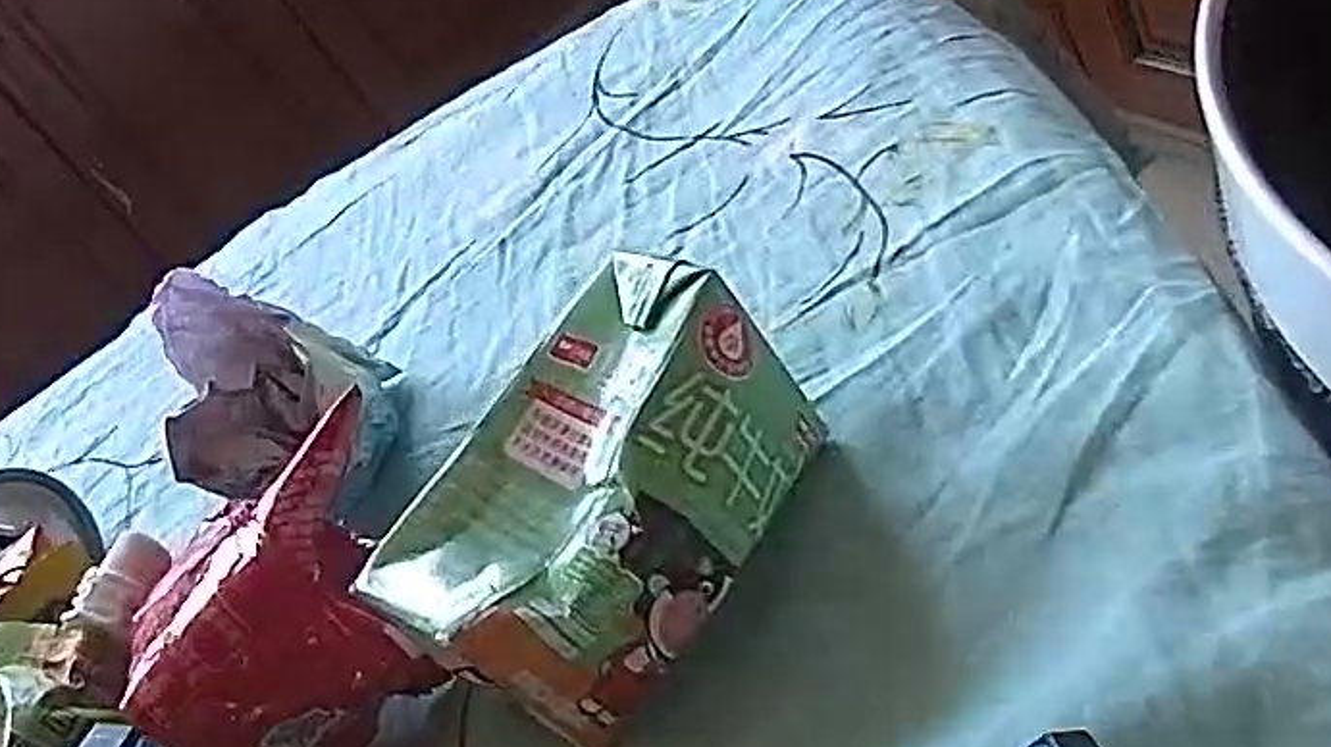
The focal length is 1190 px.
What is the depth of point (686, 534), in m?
0.20
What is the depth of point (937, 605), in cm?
19.2
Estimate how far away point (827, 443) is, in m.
0.23
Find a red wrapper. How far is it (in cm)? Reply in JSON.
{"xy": [262, 670], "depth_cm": 21.1}
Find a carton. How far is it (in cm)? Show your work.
Pixel: (615, 488)
Edges: (474, 672), (747, 316)
Span in pixels = √((747 − 474)² + (672 − 316)²) = 449 px
Real span ≈ 7.8 cm
Depth = focal length × real span / span in pixels = 1190 × 7.8 / 449 = 20.7 cm
